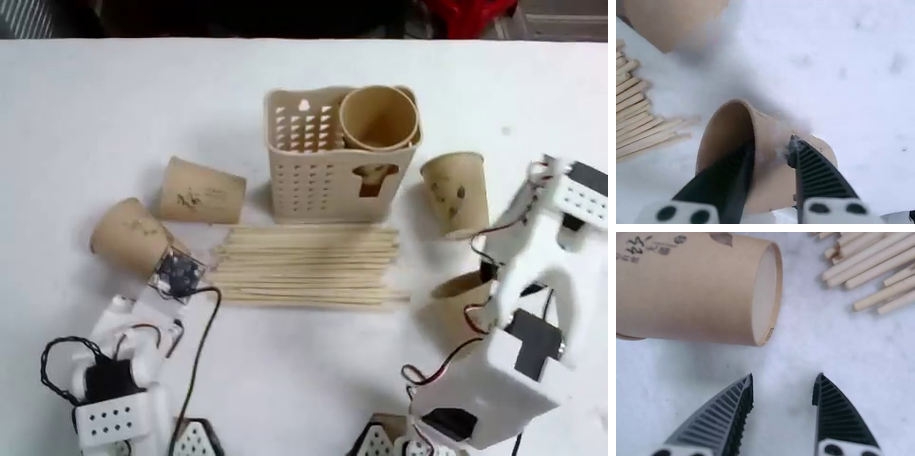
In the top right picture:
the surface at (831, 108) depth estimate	17 cm
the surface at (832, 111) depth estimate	17 cm
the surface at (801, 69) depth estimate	15 cm
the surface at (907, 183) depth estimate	22 cm
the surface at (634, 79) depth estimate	16 cm
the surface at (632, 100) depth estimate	18 cm
